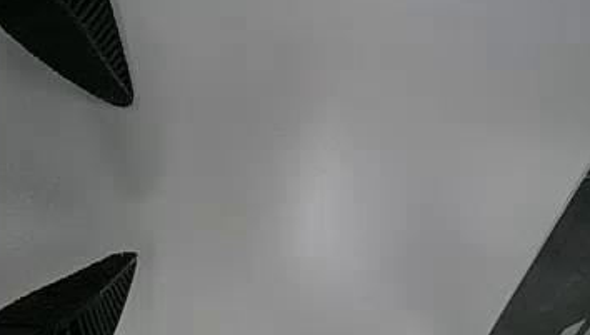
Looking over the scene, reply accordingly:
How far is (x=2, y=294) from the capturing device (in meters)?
0.19

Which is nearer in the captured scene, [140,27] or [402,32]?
[140,27]

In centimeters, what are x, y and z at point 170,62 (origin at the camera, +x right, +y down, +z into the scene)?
(-6.0, -5.1, 17.0)

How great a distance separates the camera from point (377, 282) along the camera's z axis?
33.9 cm

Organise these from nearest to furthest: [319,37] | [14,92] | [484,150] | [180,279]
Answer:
[14,92]
[319,37]
[180,279]
[484,150]

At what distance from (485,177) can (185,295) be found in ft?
0.93

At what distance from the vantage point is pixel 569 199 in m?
0.47

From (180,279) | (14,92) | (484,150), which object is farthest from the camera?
(484,150)

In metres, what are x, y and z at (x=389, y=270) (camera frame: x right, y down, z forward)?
(0.087, 0.096, 0.339)

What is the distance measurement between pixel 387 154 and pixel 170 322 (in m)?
0.19

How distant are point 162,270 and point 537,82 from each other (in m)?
0.33

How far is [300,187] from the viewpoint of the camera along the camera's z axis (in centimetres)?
24.3

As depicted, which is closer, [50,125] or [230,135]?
[50,125]

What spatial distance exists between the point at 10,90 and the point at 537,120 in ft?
1.30

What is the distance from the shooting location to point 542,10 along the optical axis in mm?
272

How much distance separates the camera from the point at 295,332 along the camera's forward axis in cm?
31.6

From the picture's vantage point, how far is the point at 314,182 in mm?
246

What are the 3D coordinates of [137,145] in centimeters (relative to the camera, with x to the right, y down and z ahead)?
(-8.2, -1.1, 18.3)

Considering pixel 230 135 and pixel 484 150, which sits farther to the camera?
pixel 484 150

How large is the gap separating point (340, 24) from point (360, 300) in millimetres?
250

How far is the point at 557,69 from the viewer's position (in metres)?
0.32

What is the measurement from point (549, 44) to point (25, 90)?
35.9 cm

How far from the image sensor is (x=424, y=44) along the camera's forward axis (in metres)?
0.23
